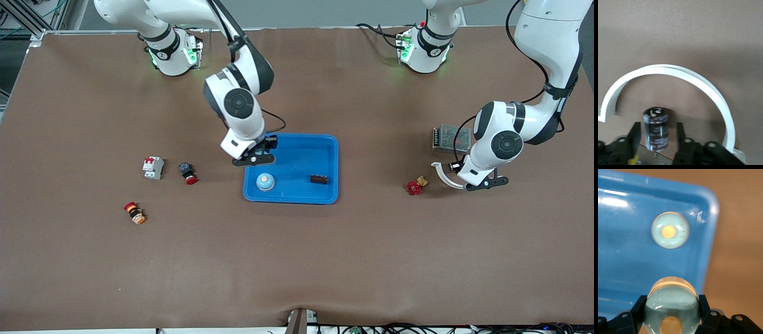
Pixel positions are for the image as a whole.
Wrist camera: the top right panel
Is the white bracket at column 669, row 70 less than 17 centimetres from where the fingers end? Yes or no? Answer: Yes
